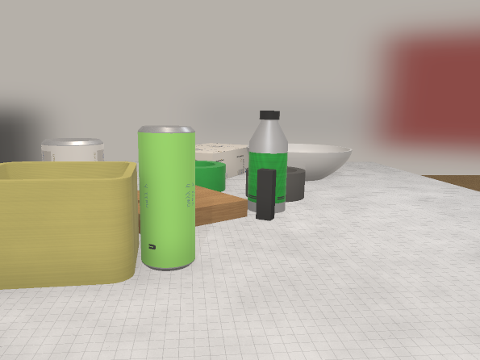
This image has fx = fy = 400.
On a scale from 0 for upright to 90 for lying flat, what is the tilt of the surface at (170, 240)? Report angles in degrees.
0
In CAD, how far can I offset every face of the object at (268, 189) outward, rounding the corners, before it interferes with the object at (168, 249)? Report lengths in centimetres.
17
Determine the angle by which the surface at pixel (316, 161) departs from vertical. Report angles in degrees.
27
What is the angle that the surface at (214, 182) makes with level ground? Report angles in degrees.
90
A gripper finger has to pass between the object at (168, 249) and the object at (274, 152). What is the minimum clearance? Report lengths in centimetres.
20
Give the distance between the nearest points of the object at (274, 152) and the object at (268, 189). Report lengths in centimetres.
2
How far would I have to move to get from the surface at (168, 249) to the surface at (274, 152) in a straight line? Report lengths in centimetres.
27
